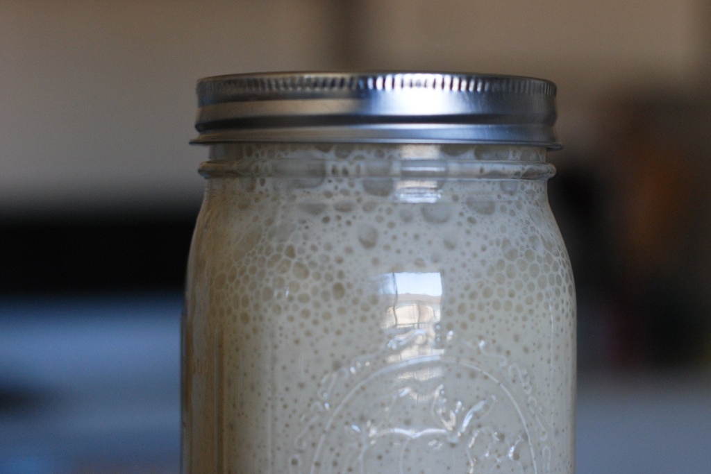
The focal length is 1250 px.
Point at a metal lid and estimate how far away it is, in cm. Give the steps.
Position in the image: (376, 109)
Opposite edges: (200, 107), (555, 112)
Span in the image = √((555 − 200)² + (112 − 107)²) = 355 px
Physical span ≈ 8.7 cm
Distance from the camera = focal length × physical span ÷ span in the image = 1250 × 8.7 ÷ 355 = 30.6 cm
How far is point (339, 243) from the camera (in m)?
0.304
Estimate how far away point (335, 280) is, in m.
0.302
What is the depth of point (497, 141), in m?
0.312
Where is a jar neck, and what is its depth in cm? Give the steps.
Position in the image: (379, 162)
Opposite edges: (205, 162), (553, 168)
Span in the image = √((553 − 205)² + (168 − 162)²) = 348 px
Physical span ≈ 8.7 cm
Distance from the camera = focal length × physical span ÷ span in the image = 1250 × 8.7 ÷ 348 = 31.2 cm
